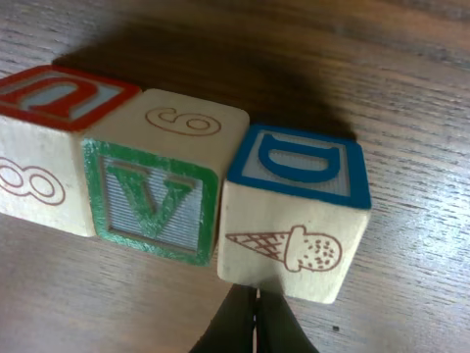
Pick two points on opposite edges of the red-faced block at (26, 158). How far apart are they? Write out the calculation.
Real span ≈ 4.0 cm
Endpoints: (10, 214), (53, 66)
Apparent span = sqrt((53 - 10)^2 + (214 - 66)^2) = 154 px
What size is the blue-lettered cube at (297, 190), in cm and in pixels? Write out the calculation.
Real span ≈ 3.9 cm
Endpoints: (280, 291), (308, 133)
Apparent span = sqrt((308 - 280)^2 + (291 - 133)^2) = 160 px
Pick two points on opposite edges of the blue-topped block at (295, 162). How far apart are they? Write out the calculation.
Real span ≈ 2.8 cm
Endpoints: (238, 152), (367, 176)
Apparent span = sqrt((367 - 238)^2 + (176 - 152)^2) = 131 px
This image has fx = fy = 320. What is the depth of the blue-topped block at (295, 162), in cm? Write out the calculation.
Distance = focal length * real span / apparent span = 320 * 2.8 / 131 = 6.8 cm
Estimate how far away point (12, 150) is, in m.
0.066
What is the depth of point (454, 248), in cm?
9.6
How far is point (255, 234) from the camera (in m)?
0.066
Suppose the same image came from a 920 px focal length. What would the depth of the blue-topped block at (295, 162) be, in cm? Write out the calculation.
Distance = focal length * real span / apparent span = 920 * 2.8 / 131 = 19.7 cm
